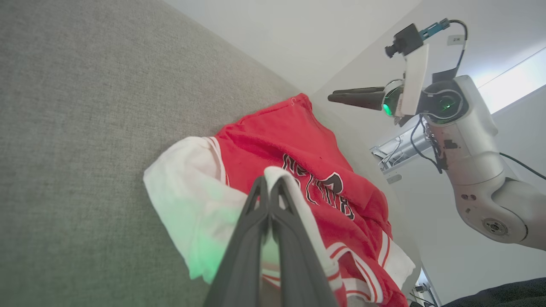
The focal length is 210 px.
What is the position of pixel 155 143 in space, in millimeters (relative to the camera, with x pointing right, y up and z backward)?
(-87, 1, -152)

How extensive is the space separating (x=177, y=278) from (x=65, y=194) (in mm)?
79

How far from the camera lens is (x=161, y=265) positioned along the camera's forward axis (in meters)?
0.122

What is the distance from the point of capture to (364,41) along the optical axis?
68.9cm

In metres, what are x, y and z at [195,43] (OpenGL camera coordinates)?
(-0.096, 0.125, -0.254)

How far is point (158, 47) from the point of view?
0.673 ft

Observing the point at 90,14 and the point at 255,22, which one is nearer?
the point at 90,14

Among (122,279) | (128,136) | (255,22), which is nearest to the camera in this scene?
(122,279)

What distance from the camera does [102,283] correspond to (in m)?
0.101

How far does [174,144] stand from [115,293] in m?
0.092

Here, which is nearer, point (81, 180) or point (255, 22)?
point (81, 180)

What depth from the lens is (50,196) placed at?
10.1 centimetres

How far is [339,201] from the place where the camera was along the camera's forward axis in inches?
11.12

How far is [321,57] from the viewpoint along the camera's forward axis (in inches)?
27.59

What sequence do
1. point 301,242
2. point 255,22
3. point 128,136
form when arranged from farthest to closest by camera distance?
point 255,22
point 128,136
point 301,242

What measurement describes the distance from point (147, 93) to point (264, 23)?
19.04 inches

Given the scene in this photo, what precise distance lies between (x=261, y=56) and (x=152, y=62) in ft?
1.610

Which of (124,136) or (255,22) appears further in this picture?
(255,22)

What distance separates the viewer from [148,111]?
161 mm

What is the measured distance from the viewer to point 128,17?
20.2cm

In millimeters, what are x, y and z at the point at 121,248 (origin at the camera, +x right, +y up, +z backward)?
(-85, -57, -112)

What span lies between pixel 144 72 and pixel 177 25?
0.366 ft

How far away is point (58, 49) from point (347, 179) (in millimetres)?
314
